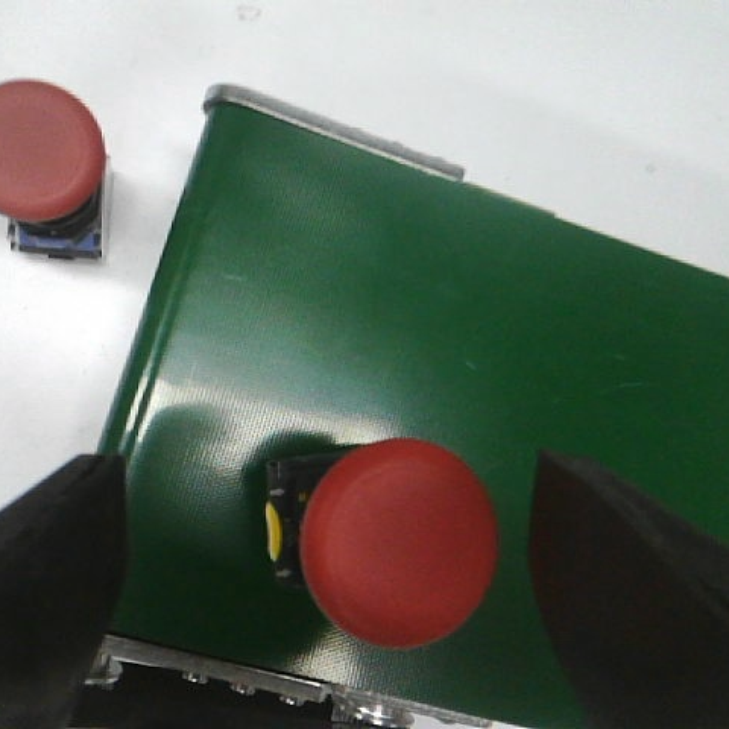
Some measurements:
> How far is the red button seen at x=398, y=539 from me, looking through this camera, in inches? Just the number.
5.4
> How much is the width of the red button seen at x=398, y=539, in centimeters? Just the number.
3.7
